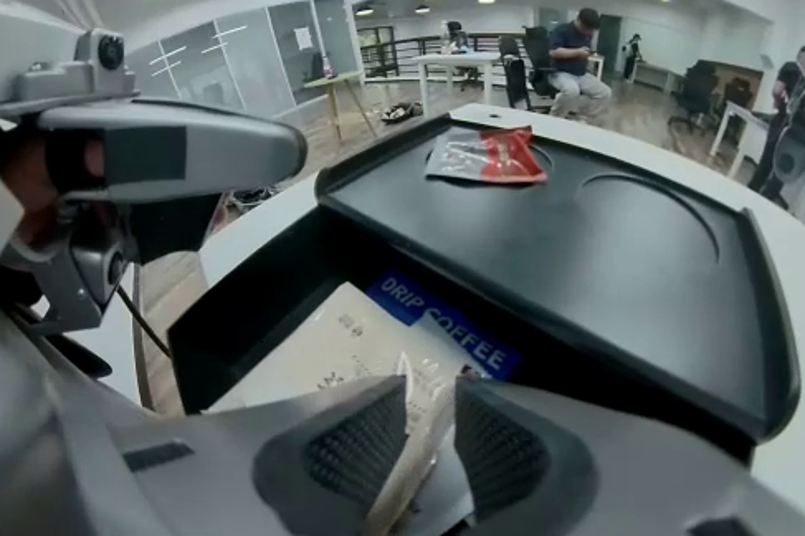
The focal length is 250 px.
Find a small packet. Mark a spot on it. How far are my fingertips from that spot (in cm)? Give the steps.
Where the fingertips would meet: pixel (418, 371), depth ≈ 10.7 cm
Small packet: pixel (466, 156), depth ≈ 16.0 cm
Forward = object depth - fingertip depth = 16.0 - 10.7 = 5.3 cm
Right of the fingertips ≈ 2.9 cm
Down from the fingertips ≈ -11.8 cm
Straight-line distance = √(forward² + right² + down²) = √(5.3² + 2.9² + (-11.8)²) = 13.3 cm
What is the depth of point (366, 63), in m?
4.42
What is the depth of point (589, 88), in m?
2.00
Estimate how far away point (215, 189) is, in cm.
7.2
